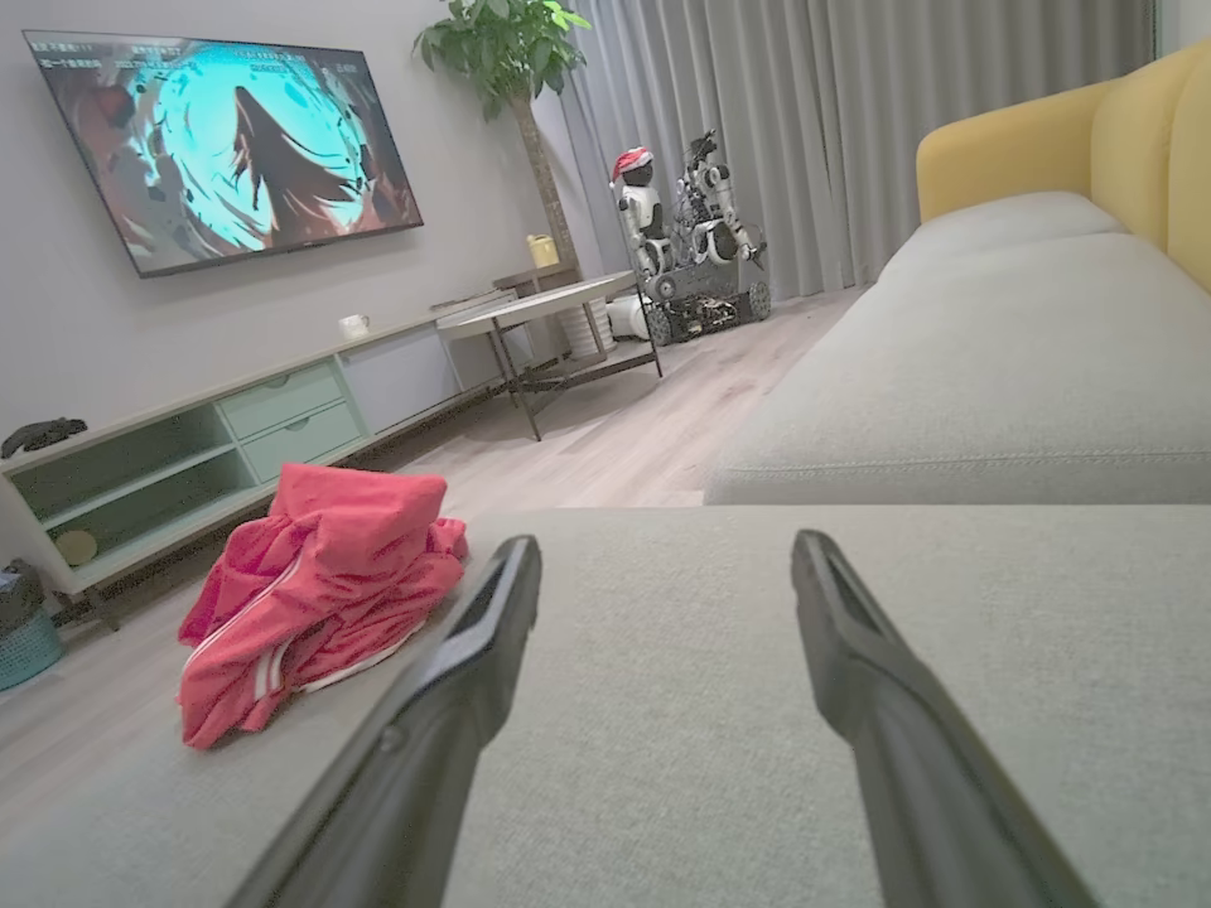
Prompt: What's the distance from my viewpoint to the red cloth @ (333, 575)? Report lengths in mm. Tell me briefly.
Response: Relative to the camera, the red cloth @ (333, 575) sits at a depth of 380 mm.

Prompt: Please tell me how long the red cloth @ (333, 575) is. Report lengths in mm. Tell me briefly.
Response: The true length of the red cloth @ (333, 575), not its pixel size, is 211 mm.

